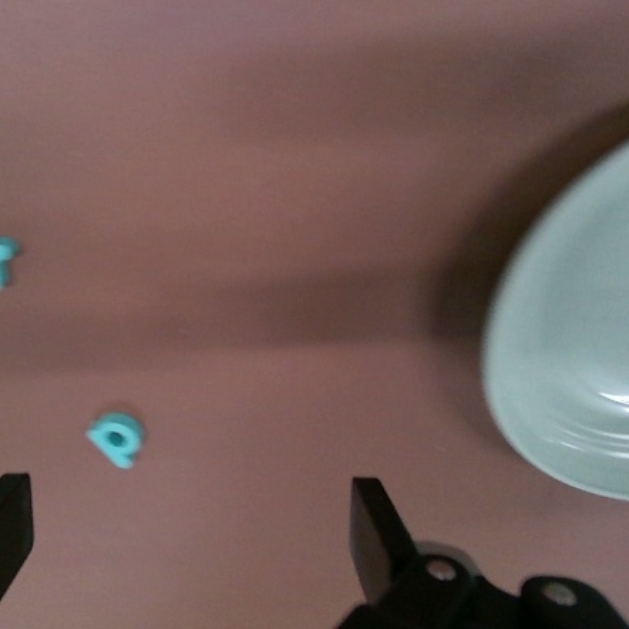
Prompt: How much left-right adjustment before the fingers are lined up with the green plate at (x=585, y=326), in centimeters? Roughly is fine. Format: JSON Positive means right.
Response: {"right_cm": 17}

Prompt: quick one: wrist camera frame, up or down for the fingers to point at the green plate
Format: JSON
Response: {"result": "up"}

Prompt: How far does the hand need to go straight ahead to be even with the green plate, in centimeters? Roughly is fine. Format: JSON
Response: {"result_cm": 9}

